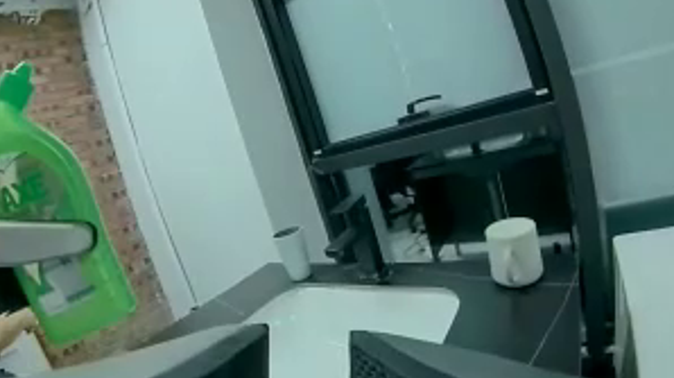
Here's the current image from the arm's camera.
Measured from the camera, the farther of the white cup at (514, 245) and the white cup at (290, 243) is the white cup at (290, 243).
